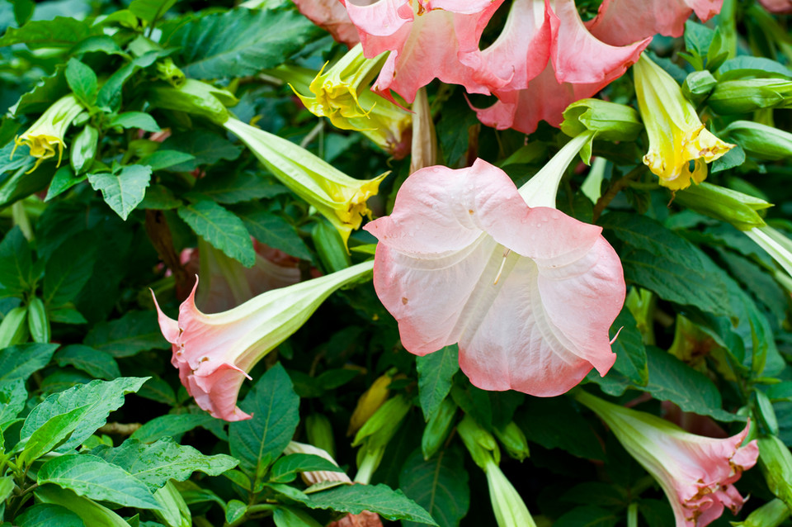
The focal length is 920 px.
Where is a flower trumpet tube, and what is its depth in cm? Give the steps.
Location: (499, 276)
Opposite edges: (395, 204), (613, 355)
Apparent size = √((613 − 395)² + (355 − 204)²) = 265 px
Actual size ≈ 15.1 cm
Depth = focal length × actual size ÷ apparent size = 920 × 15.1 ÷ 265 = 52.4 cm
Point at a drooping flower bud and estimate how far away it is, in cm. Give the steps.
Location: (672, 130)
Opposite edges: (641, 57), (697, 182)
Apparent size = √((697 − 641)² + (182 − 57)²) = 137 px
Actual size ≈ 8.3 cm
Depth = focal length × actual size ÷ apparent size = 920 × 8.3 ÷ 137 = 55.7 cm
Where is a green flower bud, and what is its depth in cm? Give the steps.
Location: (723, 205)
Opposite edges: (676, 192), (763, 220)
Apparent size = √((763 − 676)² + (220 − 192)²) = 91 px
Actual size ≈ 5.7 cm
Depth = focal length × actual size ÷ apparent size = 920 × 5.7 ÷ 91 = 57.6 cm
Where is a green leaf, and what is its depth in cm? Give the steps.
Location: (241, 41)
Opposite edges: (168, 45), (317, 28)
Apparent size = √((317 − 168)² + (45 − 28)²) = 150 px
Actual size ≈ 11.1 cm
Depth = focal length × actual size ÷ apparent size = 920 × 11.1 ÷ 150 = 68.1 cm
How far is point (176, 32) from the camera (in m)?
0.689
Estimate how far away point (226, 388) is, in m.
0.550
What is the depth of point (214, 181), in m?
0.674
